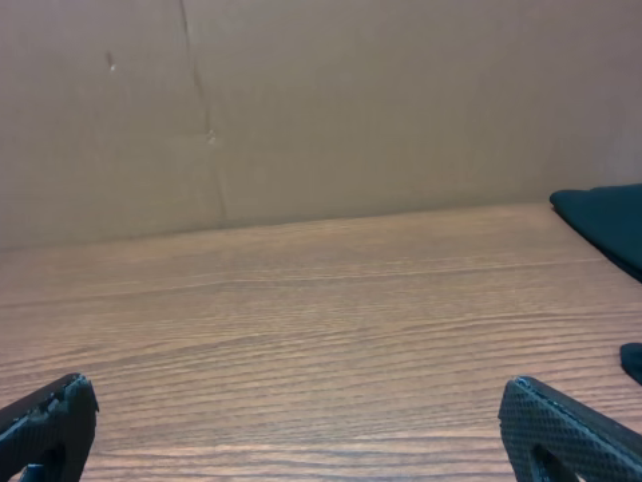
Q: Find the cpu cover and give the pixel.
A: Cpu cover not found.
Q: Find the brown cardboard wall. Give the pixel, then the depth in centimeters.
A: column 301, row 107, 57 centimetres
